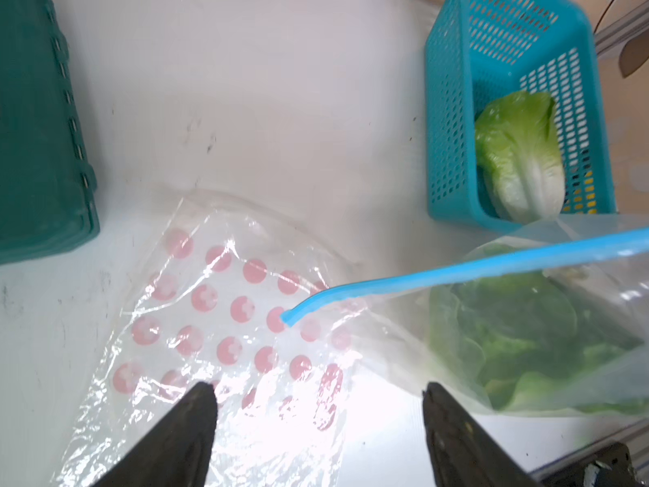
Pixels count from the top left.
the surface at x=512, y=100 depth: 37.3 centimetres
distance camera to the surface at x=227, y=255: 29.0 centimetres
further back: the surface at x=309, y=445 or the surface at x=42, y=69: The surface at x=309, y=445
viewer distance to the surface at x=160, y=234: 27.0 centimetres
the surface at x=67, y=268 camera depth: 24.1 centimetres
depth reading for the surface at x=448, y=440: 7.7 centimetres
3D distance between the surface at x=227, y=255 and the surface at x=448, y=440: 25.8 centimetres
